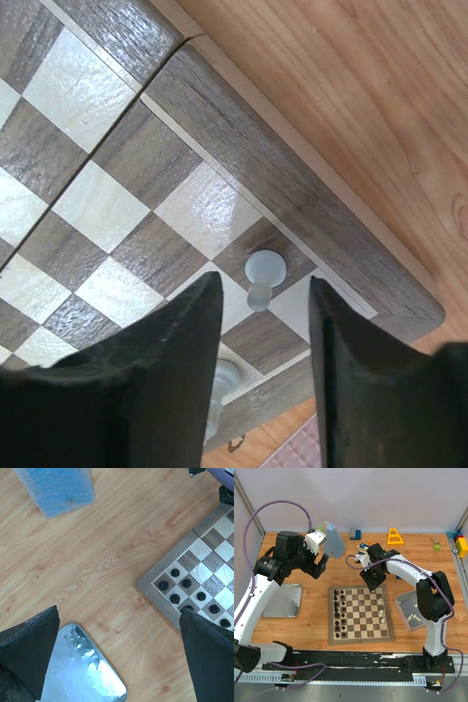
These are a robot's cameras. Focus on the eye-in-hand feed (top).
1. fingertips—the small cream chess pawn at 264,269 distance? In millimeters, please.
14 mm
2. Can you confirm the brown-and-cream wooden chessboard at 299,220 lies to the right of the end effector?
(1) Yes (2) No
(1)
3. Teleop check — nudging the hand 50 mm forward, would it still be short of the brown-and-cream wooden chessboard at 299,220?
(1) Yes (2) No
(2)
